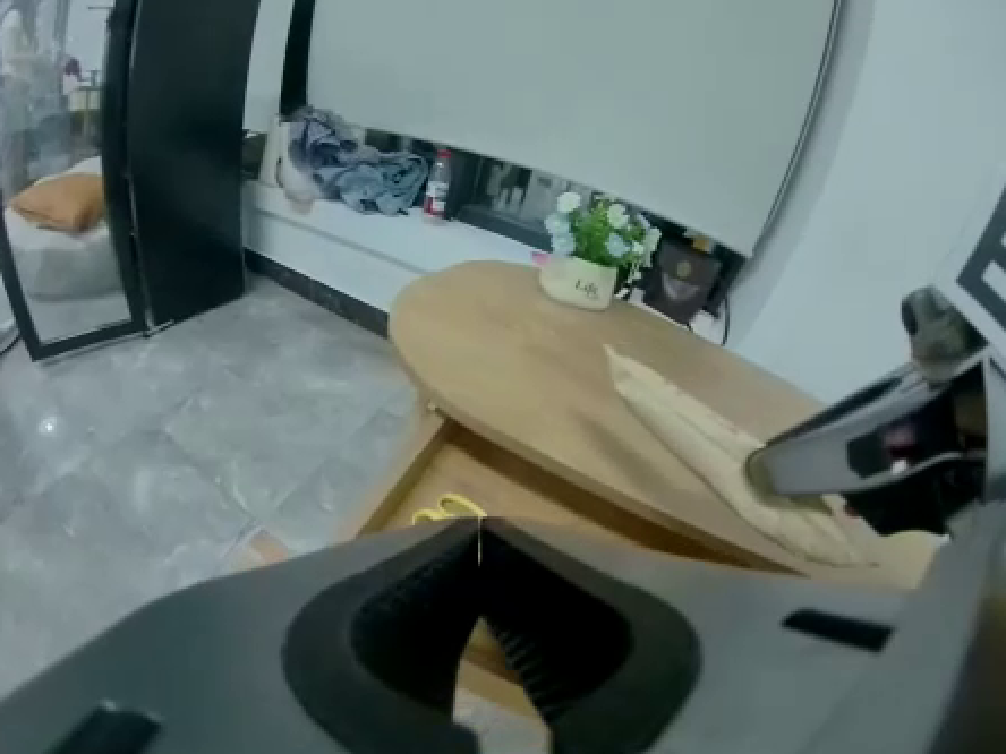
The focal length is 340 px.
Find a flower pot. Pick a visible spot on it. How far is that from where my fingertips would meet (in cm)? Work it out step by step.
Where the fingertips would meet: pixel (496, 503), depth ≈ 11.0 cm
Flower pot: pixel (572, 281), depth ≈ 52.8 cm
Ahead = object depth - fingertip depth = 52.8 - 11.0 = 41.8 cm
Right of the fingertips ≈ 15.0 cm
Down from the fingertips ≈ -15.7 cm
Distance = √(ahead² + right² + down²) = √(41.8² + 15.0² + (-15.7)²) = 47.1 cm
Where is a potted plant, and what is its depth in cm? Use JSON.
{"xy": [597, 241], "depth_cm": 48.4}
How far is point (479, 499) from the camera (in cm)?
33.2
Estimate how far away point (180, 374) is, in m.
0.758
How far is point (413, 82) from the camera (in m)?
0.957
